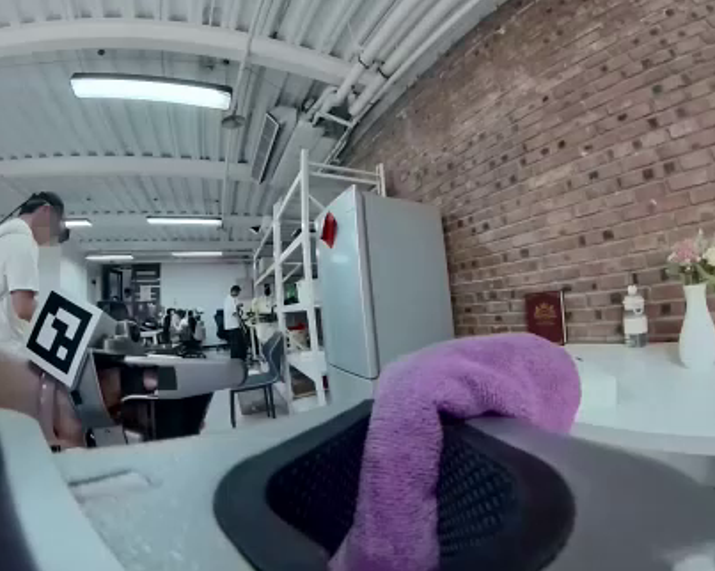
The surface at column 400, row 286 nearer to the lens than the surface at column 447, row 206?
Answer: Yes
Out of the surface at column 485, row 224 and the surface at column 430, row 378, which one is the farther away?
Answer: The surface at column 485, row 224
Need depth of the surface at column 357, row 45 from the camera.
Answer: 1.37 metres
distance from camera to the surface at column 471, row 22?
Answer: 1.05 metres
